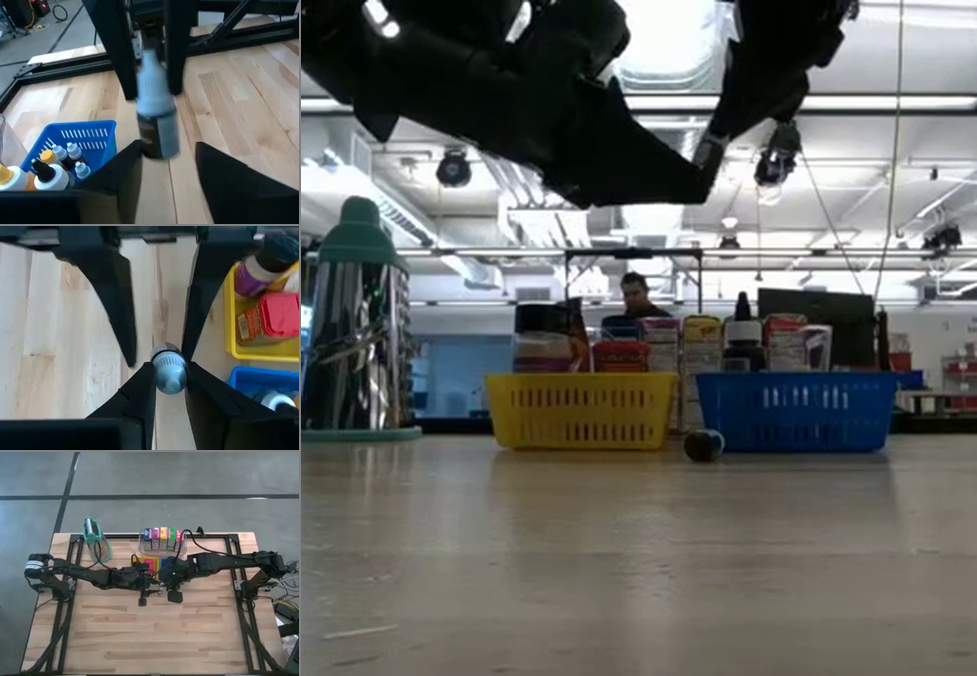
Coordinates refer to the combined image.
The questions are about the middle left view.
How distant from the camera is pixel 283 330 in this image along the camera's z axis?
0.230 m

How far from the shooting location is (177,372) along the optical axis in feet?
0.310

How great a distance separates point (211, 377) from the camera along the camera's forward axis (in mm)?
85

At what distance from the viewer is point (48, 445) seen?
35 mm

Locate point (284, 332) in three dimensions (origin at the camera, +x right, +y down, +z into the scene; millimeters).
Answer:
(141, -6, 232)

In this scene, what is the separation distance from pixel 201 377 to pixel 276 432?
4.7 centimetres

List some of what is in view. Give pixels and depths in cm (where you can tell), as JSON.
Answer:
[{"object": "grey-blue cap", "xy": [170, 371], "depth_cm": 9.5}, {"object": "yellow tray", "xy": [276, 354]}]

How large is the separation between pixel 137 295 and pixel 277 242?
182 mm

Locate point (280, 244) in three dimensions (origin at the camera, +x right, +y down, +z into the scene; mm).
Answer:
(128, -91, 217)

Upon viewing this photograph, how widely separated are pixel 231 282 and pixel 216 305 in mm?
57

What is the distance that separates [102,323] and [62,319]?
56mm

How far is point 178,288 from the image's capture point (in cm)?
32.7

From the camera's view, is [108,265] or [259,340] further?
[259,340]

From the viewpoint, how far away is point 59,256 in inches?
4.32

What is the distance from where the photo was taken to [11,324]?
310mm

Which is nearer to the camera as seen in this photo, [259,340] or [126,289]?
[126,289]

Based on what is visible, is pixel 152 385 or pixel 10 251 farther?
pixel 10 251

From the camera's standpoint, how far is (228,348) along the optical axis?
27.9cm
